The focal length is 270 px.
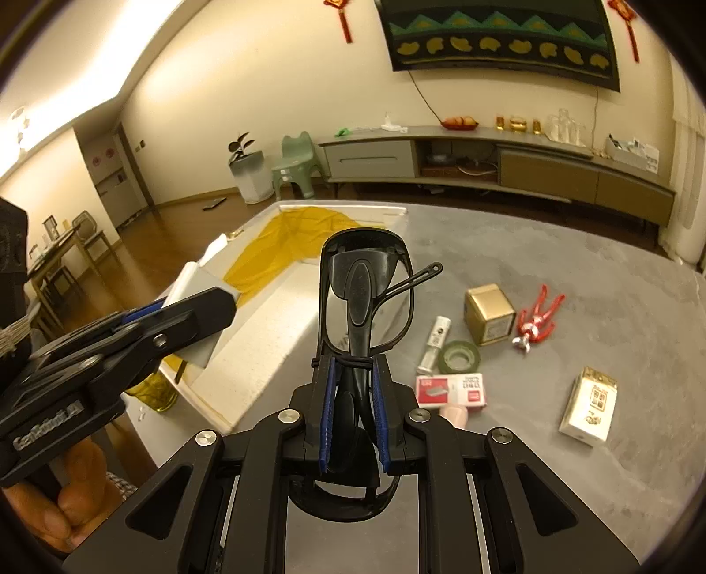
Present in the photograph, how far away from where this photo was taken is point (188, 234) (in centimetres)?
228.0

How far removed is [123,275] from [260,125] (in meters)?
2.02

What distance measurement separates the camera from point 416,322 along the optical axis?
344 millimetres

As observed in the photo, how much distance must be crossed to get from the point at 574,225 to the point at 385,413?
1.65 metres

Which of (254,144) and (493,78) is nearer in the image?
(493,78)

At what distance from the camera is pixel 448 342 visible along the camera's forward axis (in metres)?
0.30

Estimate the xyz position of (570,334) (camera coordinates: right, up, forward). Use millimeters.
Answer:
(285, -53, 262)

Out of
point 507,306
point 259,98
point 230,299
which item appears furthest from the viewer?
point 259,98

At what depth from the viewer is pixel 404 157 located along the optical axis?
4.678 feet

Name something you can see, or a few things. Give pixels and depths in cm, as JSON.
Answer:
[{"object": "grey bench", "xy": [552, 274], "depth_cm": 34.3}]

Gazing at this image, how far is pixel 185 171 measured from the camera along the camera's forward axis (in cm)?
304.2

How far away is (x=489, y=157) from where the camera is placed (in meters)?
1.41

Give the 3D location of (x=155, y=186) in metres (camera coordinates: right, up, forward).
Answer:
(-3.538, 1.920, 3.759)

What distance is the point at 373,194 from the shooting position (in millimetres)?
1837

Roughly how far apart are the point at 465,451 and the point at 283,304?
389 mm

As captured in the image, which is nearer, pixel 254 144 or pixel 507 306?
pixel 507 306

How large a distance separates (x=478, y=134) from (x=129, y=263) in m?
3.37

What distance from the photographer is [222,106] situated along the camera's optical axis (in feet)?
6.71
